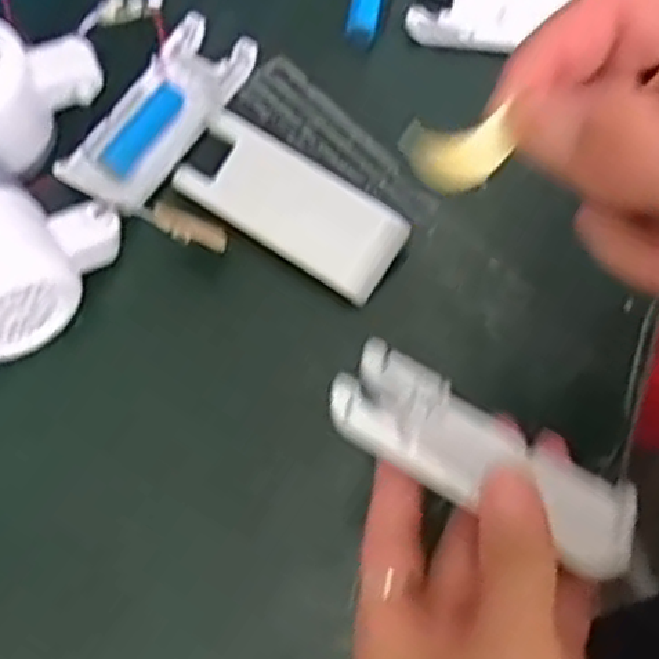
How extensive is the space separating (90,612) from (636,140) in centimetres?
27.4

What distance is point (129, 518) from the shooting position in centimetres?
40.3

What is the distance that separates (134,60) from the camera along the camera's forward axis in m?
0.44

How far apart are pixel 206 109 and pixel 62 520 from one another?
0.19 meters

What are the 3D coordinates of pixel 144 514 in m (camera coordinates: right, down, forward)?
(-0.079, 0.080, 0.405)

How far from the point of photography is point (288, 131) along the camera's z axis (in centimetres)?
45.3

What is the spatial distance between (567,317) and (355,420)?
132mm

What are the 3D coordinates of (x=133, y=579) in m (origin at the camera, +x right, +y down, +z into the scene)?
(-0.082, 0.105, 0.393)

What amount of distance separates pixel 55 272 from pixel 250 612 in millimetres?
160

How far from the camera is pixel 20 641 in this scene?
14.44 inches

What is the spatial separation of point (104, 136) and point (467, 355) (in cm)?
19.3

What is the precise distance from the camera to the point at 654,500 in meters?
1.12

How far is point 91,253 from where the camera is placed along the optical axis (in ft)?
1.31

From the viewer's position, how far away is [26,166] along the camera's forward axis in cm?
43.4

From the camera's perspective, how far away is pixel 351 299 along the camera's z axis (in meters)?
0.40

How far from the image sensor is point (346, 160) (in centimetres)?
44.3

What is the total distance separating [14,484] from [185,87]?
7.74 inches

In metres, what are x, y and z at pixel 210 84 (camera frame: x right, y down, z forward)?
(-0.055, -0.112, 0.455)
